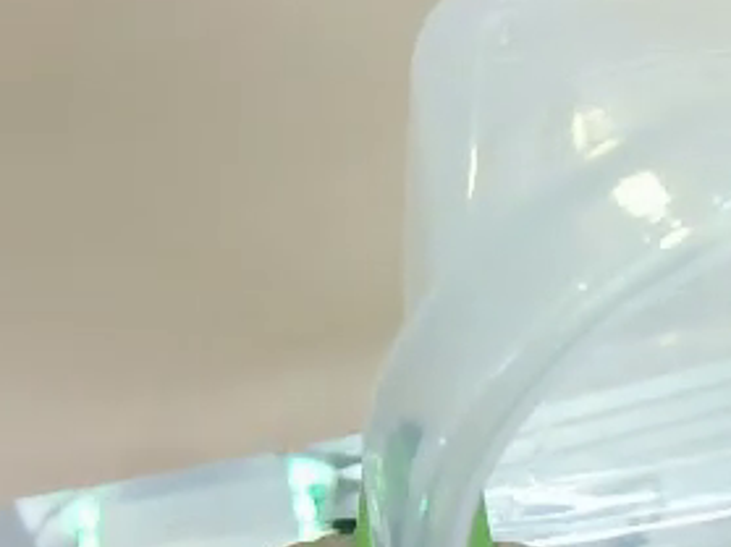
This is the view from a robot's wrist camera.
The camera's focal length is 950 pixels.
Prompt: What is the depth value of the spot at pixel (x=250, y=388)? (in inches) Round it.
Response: 17 in

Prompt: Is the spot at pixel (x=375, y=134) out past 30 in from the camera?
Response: No

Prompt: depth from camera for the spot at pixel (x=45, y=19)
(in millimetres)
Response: 315 mm

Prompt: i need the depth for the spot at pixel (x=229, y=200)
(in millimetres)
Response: 370 mm

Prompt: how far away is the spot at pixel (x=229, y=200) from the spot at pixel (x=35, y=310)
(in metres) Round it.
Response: 0.09 m

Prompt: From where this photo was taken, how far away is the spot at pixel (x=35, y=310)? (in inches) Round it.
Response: 15 in

